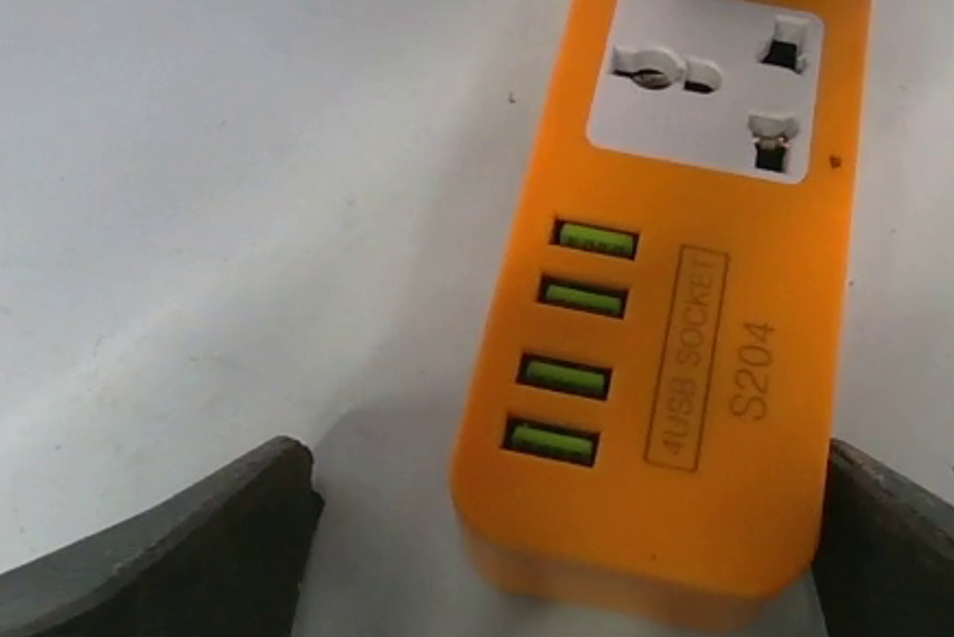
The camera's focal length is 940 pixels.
Is the orange power strip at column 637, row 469 less than 0.6 in from where the fingers end? Yes or no?
no
